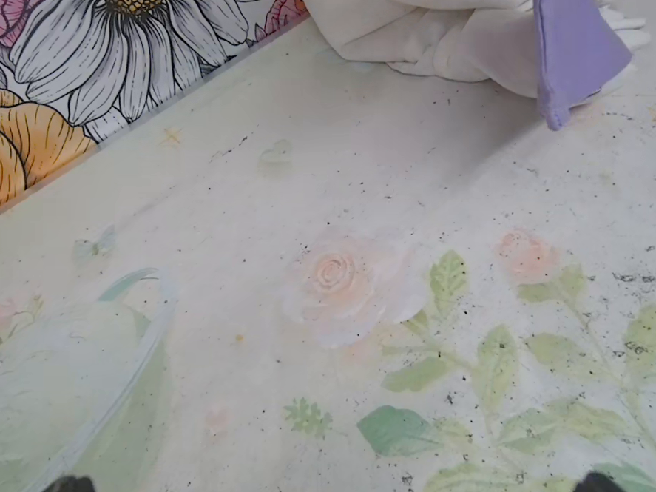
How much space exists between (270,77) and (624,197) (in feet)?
1.298

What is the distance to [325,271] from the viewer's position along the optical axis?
1.357 feet

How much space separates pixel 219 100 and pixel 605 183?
41.5cm

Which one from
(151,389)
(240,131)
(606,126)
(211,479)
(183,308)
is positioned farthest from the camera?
(240,131)

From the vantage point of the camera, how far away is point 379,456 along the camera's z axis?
1.063 ft

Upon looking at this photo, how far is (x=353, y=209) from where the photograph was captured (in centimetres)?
44.8

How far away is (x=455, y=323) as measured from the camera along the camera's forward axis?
365 millimetres

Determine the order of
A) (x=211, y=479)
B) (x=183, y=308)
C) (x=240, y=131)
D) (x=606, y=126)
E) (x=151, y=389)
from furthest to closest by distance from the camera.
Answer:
(x=240, y=131), (x=606, y=126), (x=183, y=308), (x=151, y=389), (x=211, y=479)

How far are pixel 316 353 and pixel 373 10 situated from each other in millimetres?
359

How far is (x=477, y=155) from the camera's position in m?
0.456

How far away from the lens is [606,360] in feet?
1.084

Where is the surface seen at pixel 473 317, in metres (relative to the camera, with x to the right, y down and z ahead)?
(0.106, 0.048, 0.366)

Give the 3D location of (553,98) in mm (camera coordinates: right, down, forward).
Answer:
(171, -105, 371)

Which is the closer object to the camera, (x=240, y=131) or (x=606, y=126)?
(x=606, y=126)

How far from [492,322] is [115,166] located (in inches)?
16.55

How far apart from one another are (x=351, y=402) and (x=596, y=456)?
0.500 ft

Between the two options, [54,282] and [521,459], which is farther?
[54,282]

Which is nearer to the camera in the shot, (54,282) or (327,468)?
(327,468)

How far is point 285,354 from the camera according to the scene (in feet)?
1.239

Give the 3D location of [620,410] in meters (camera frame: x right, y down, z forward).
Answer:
(0.182, 0.095, 0.312)

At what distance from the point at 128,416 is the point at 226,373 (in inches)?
2.98

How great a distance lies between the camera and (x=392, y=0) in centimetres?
51.8

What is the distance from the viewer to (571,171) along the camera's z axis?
1.394ft
